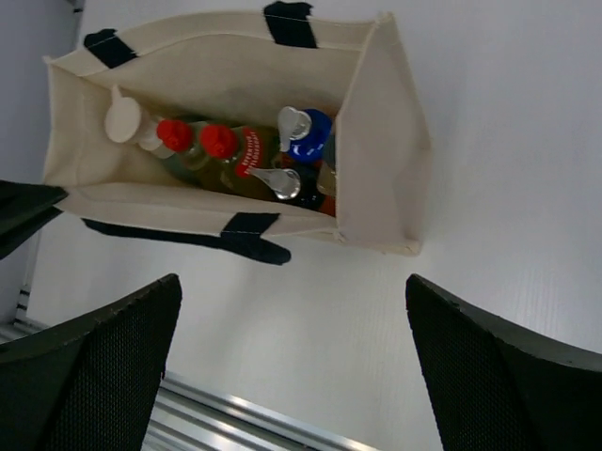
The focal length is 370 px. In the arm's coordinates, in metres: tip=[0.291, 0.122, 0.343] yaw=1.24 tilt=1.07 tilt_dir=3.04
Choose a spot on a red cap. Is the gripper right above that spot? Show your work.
Red cap: pixel (176, 135)
Spot straight below the gripper: (398, 283)
Error right in the image ~ -0.177 m
Error up in the image ~ 0.137 m
Image right, in the arm's axes = (cos(yaw), sin(yaw)) = (cos(1.24), sin(1.24)) = (0.325, 0.946)
Image up, in the arm's axes = (-sin(yaw), cos(yaw)) = (-0.946, 0.325)
Move = error right * image right + error up * image up = -0.177 * (0.325, 0.946) + 0.137 * (-0.946, 0.325) = (-0.187, -0.123) m
Goal = tip + move = (0.291, 0.122) + (-0.187, -0.123) = (0.104, -0.001) m
Distance to move = sqrt((-0.187)**2 + (-0.123)**2) = 0.224 m
Lined up (within 0.02 m)? 0.224 >= 0.02, so no
